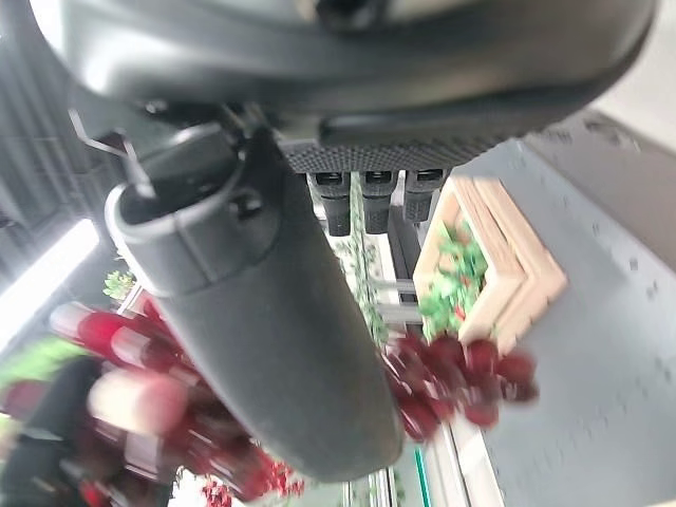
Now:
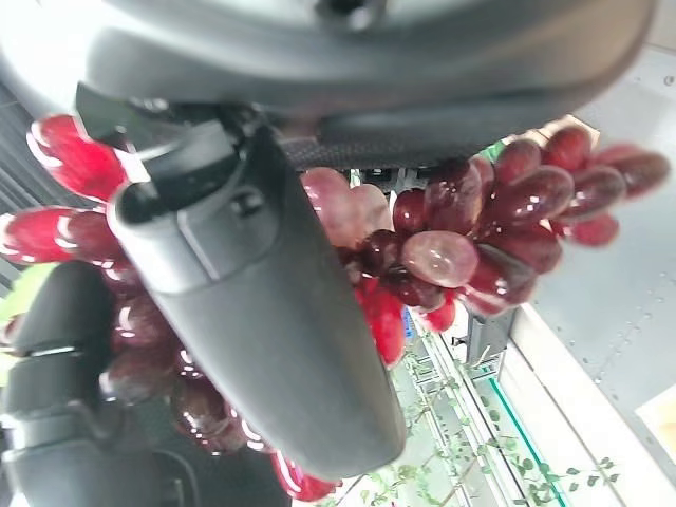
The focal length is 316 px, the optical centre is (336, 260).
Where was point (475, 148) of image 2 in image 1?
on the gripper
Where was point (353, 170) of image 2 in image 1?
on the gripper
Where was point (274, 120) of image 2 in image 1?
on the gripper
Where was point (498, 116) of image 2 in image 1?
on the gripper
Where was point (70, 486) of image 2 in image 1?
out of view
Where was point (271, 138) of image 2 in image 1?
on the gripper
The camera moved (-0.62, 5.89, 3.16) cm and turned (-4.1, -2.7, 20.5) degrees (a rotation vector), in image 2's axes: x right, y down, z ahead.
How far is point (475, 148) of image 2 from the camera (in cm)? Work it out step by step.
In image 1: it moves with the camera, so can't triangulate
Estimated depth ≈ 8.1 cm
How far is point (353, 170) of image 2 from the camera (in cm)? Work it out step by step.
In image 1: it moves with the camera, so can't triangulate
Estimated depth ≈ 10.5 cm
